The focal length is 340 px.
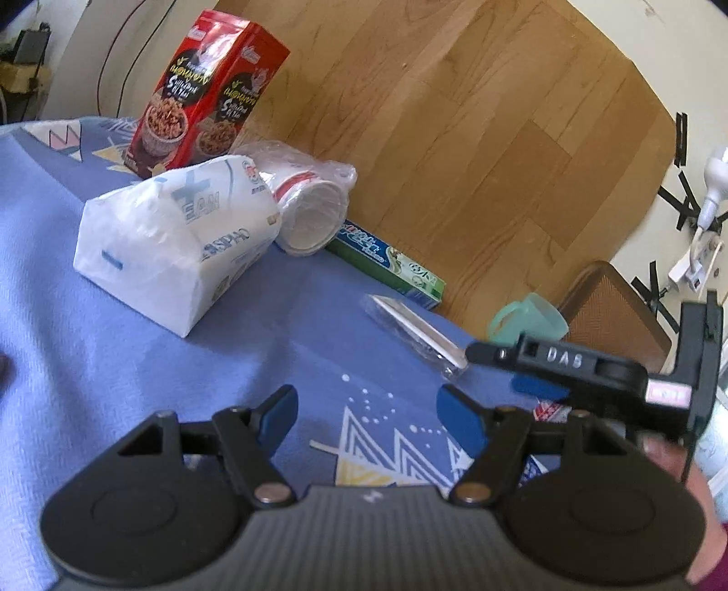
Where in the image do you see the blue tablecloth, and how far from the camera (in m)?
[114, 364], 0.116 m

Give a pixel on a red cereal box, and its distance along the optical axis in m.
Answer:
(205,91), 0.230 m

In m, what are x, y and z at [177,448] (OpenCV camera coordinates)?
(-0.048, 0.033, 0.069)

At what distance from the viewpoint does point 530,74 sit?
1.138ft

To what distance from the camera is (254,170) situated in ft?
0.706

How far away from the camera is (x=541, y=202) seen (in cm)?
43.2

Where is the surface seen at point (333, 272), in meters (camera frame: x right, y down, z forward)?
(-0.040, -0.043, 0.350)

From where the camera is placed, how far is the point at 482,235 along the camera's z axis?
1.520 ft

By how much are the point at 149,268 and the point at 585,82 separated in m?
0.562

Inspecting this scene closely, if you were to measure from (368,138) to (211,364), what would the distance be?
374 mm

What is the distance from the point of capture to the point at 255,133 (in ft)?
1.337

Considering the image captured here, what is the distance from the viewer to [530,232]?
454 millimetres

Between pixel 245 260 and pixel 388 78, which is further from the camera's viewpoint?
pixel 388 78

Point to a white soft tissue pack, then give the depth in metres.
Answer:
[178,264], 0.135 metres

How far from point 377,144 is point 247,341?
344 mm

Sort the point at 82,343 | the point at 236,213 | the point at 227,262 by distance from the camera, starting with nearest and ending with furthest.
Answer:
the point at 82,343, the point at 227,262, the point at 236,213

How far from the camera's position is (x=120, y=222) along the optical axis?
122 mm

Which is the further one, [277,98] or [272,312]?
[277,98]

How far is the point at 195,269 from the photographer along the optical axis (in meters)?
0.140

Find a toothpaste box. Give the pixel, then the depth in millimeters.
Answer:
[387,259], 415 millimeters

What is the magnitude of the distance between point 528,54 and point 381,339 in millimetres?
440
